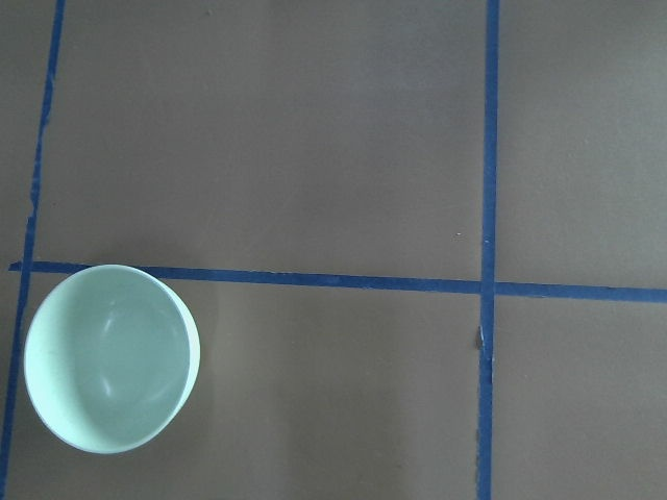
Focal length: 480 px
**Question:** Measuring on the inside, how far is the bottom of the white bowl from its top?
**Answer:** approximately 5 centimetres

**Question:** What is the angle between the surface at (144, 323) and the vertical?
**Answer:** approximately 82 deg

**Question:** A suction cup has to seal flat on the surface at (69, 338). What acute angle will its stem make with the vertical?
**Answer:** approximately 60 deg

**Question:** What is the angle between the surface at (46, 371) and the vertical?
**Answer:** approximately 22 deg

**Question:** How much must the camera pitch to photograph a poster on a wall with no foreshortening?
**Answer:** approximately 79 deg

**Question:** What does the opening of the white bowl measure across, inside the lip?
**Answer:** approximately 13 centimetres

